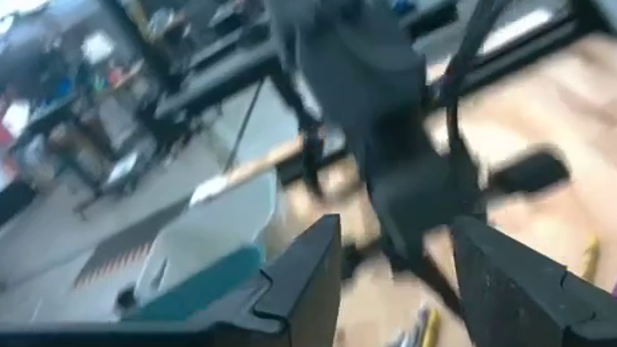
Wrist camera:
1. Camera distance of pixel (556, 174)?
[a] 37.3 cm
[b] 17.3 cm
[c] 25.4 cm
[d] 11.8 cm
c
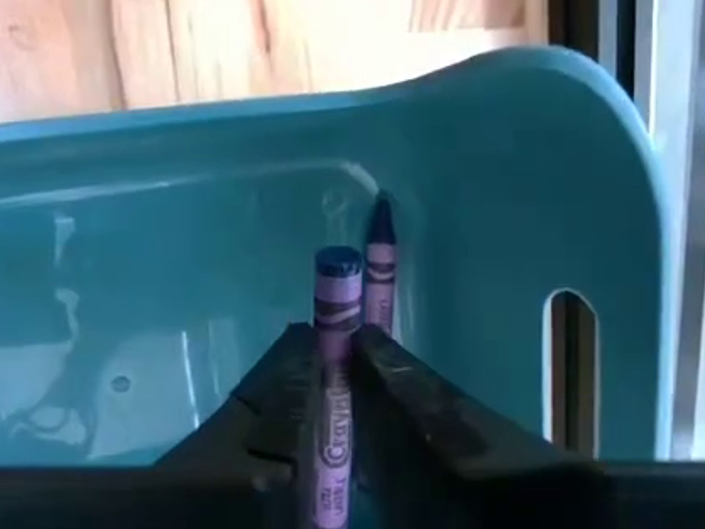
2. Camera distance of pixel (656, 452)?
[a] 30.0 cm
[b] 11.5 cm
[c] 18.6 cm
b
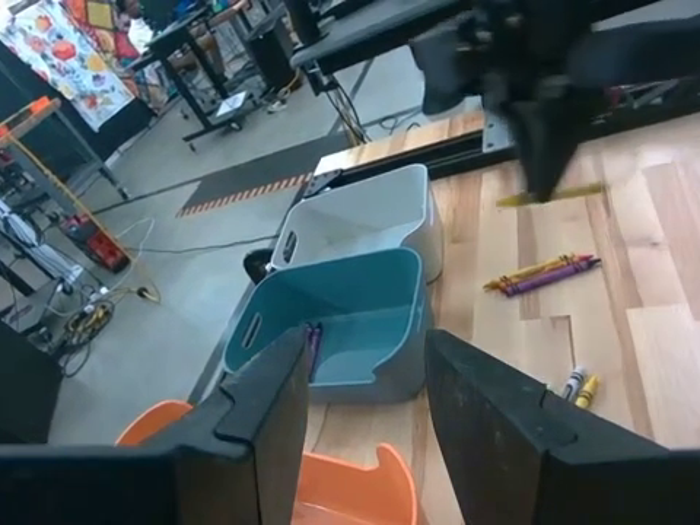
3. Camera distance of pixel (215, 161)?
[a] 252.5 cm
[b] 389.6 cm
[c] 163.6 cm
b
